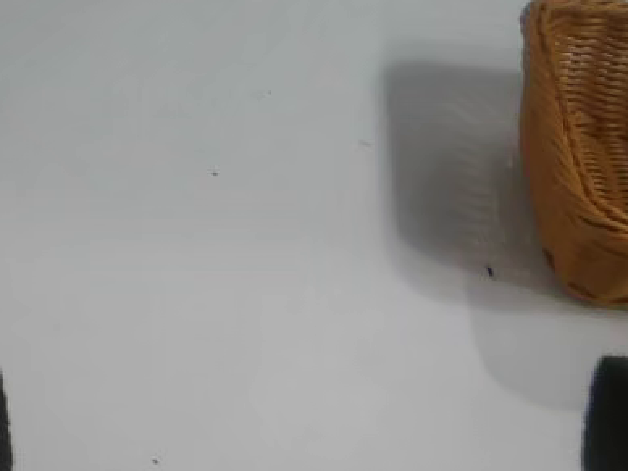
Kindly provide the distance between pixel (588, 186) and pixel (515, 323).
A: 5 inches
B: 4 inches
B
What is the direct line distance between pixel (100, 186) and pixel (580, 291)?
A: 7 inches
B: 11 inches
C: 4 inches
B
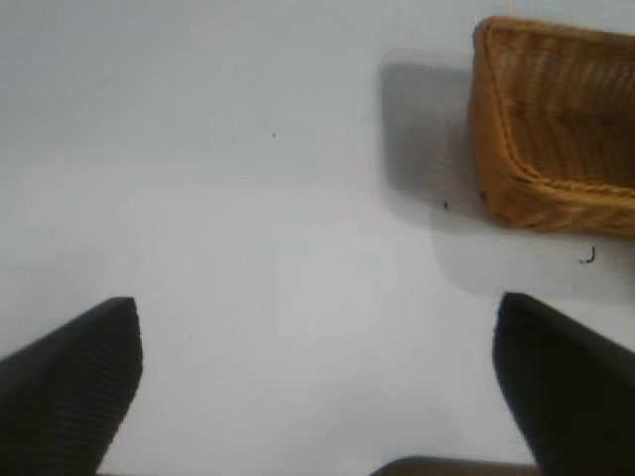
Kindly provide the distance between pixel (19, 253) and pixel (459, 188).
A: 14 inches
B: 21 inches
A
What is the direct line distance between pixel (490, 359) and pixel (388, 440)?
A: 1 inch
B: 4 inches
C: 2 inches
B
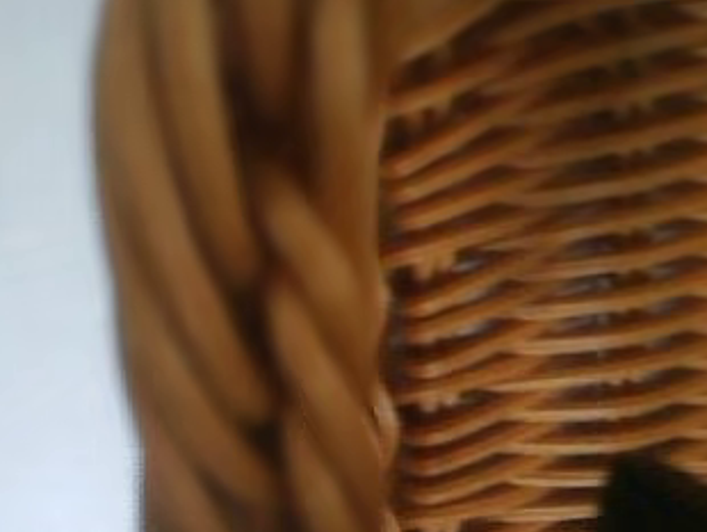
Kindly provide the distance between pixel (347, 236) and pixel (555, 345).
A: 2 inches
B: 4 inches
B
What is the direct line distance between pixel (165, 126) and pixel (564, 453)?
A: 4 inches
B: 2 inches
A
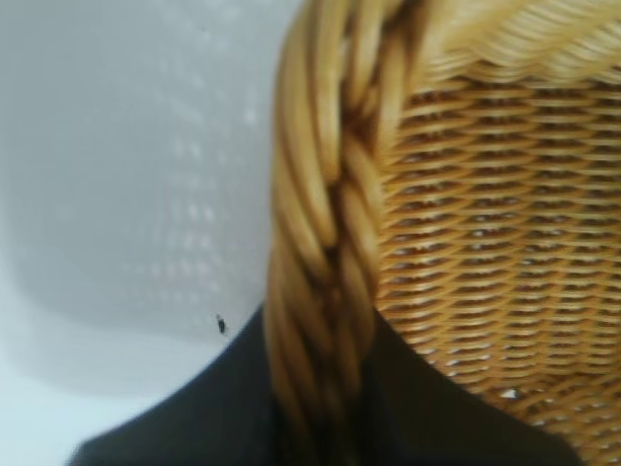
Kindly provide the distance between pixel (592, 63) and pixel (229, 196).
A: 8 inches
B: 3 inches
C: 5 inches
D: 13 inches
C
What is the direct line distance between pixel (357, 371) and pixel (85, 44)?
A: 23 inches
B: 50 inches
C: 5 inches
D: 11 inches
C
